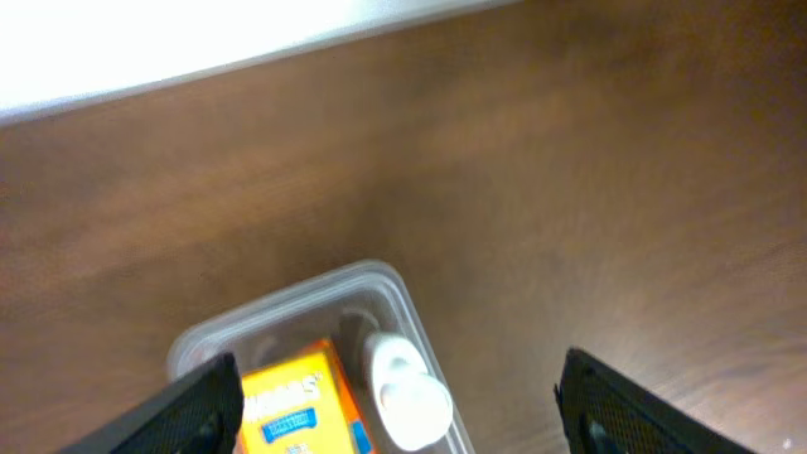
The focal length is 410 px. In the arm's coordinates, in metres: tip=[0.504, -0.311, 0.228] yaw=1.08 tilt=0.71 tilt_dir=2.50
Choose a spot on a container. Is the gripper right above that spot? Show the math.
Container: pixel (346, 310)
Where the gripper would land: (365, 342)
Gap right in the picture ≈ -0.016 m
Gap up in the picture ≈ 0.023 m
Picture right, in the arm's axes = (cos(yaw), sin(yaw)) = (cos(1.08), sin(1.08)) = (0.471, 0.882)
Picture up, in the arm's axes = (-sin(yaw), cos(yaw)) = (-0.882, 0.471)
Move = gap right × picture right + gap up × picture up = -0.016 × (0.471, 0.882) + 0.023 × (-0.882, 0.471) = (-0.028, -0.003) m
Target = tip + move = (0.504, -0.311) + (-0.028, -0.003) = (0.476, -0.314) m
Distance to move = √((-0.028)² + (-0.003)²) = 0.028 m
Lined up (within 0.02 m)? 0.028 ≥ 0.02, so no
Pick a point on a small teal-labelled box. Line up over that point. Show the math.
Small teal-labelled box: pixel (298, 421)
Where the gripper would land: (365, 342)
Gap right in the picture ≈ -0.039 m
Gap up in the picture ≈ -0.041 m
Picture right, in the arm's axes = (cos(yaw), sin(yaw)) = (cos(1.08), sin(1.08)) = (0.471, 0.882)
Picture up, in the arm's axes = (-sin(yaw), cos(yaw)) = (-0.882, 0.471)
Move = gap right × picture right + gap up × picture up = -0.039 × (0.471, 0.882) + (-0.041) × (-0.882, 0.471) = (0.018, -0.054) m
Target = tip + move = (0.504, -0.311) + (0.018, -0.054) = (0.522, -0.365) m
Distance to move = √(0.018² + (-0.054)²) = 0.057 m
Lined up to begin with (within 0.02 m)? 0.057 ≥ 0.02, so no
